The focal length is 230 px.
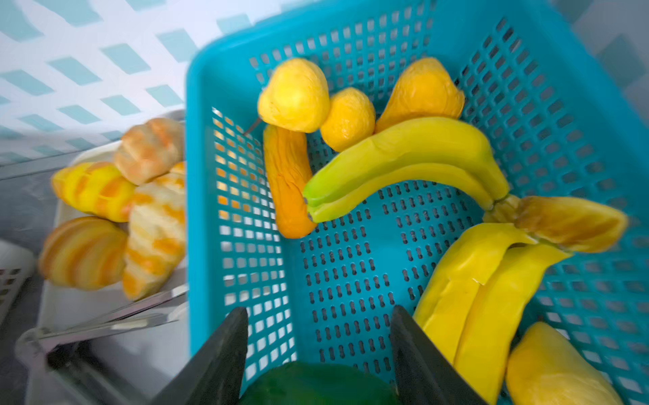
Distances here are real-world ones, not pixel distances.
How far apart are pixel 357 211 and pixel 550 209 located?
140mm

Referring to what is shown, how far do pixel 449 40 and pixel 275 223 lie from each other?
230 millimetres

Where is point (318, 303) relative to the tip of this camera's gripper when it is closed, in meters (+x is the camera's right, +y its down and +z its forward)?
(0.000, 0.047, 0.120)

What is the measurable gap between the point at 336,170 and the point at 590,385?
0.633ft

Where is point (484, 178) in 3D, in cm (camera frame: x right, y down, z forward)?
(13.7, -1.2, 18.8)

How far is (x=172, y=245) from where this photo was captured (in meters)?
0.225

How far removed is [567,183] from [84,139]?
1.798 ft

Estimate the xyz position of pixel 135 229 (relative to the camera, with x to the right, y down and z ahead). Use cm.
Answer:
(-17.9, 3.3, 22.1)

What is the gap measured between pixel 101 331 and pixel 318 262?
0.665 ft

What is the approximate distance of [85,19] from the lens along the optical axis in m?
0.196

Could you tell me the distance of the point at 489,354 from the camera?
15.9 cm

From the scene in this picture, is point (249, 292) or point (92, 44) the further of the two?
point (92, 44)

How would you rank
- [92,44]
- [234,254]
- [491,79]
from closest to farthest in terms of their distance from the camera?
1. [234,254]
2. [491,79]
3. [92,44]

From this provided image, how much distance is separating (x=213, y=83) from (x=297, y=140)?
0.087 metres

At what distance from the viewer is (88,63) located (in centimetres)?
23.2

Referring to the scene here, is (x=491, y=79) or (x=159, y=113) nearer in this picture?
(x=491, y=79)

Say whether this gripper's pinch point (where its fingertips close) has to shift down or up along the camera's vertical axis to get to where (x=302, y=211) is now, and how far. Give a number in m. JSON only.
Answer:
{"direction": "up", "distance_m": 0.036}

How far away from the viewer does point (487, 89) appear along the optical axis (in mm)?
195

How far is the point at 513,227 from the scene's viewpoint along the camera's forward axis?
0.525ft

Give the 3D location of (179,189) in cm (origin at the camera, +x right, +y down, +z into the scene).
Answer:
(-14.2, -0.4, 23.1)

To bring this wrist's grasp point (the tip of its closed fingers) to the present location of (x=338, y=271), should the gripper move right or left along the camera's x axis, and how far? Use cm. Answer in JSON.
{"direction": "right", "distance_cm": 2.0}

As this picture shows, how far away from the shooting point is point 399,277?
0.694ft

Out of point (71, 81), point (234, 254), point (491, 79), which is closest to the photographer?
point (234, 254)

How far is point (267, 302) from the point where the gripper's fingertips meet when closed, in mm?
101

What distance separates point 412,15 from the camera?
195mm

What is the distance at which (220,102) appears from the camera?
19.8 centimetres

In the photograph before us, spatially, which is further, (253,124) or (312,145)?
(312,145)
